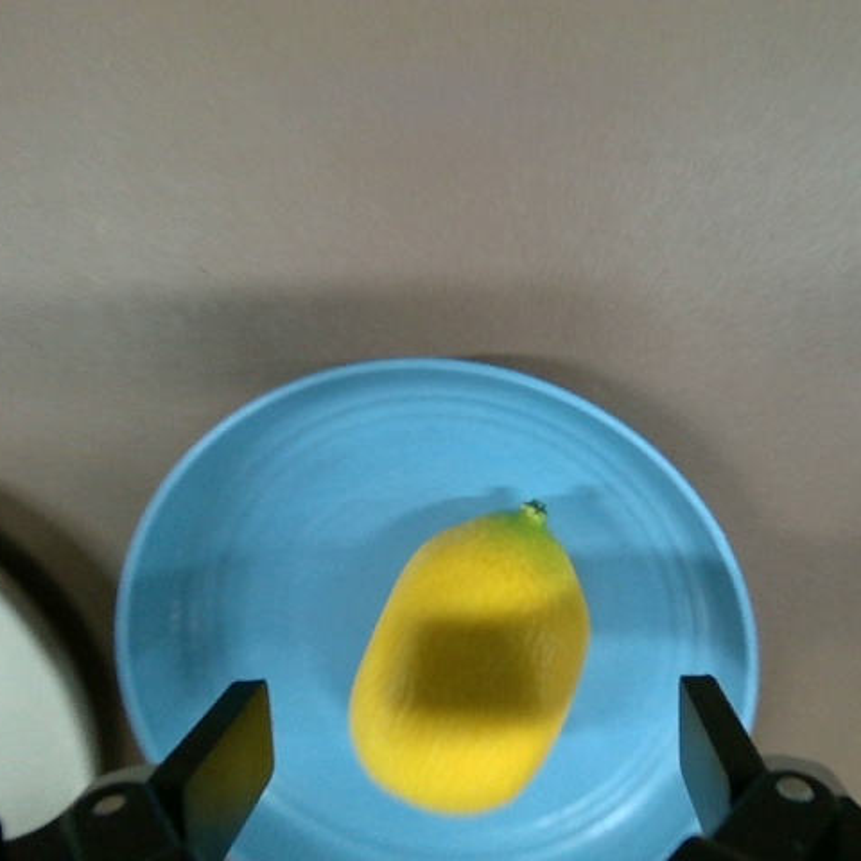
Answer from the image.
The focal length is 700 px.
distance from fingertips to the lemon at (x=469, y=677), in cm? 1.3 centimeters in a straight line.
